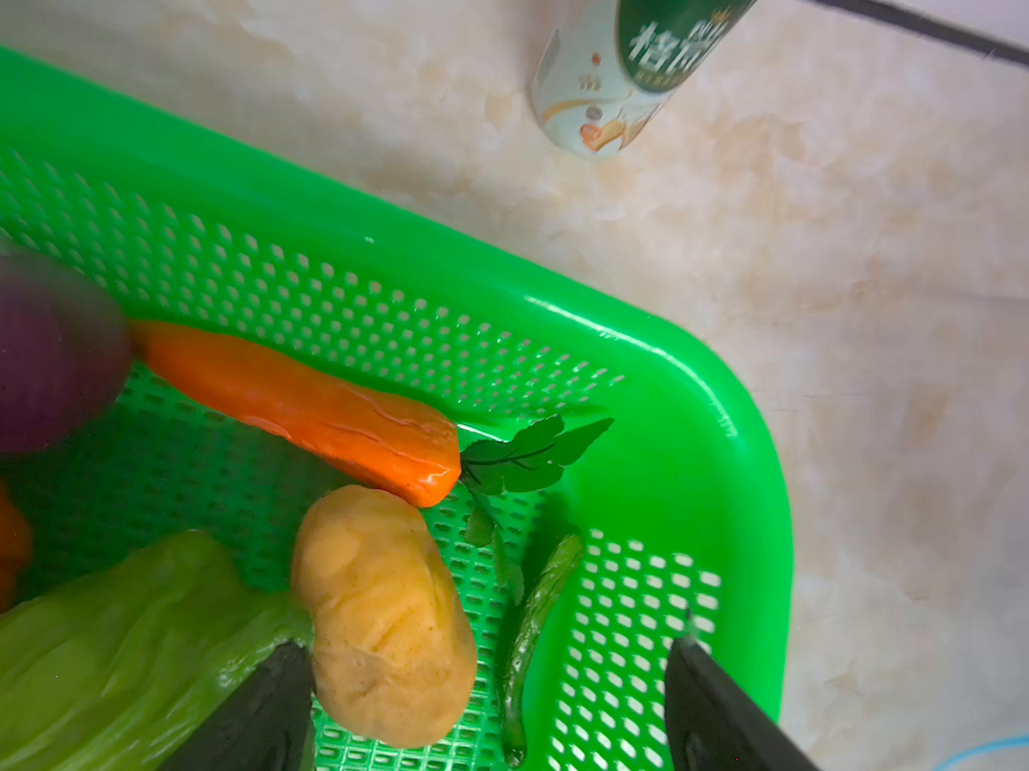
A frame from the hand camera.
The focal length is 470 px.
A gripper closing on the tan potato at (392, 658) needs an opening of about 0.05 m.
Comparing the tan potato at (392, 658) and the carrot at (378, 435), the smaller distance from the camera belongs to the tan potato.
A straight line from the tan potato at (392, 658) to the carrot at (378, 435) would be 0.07 m long.
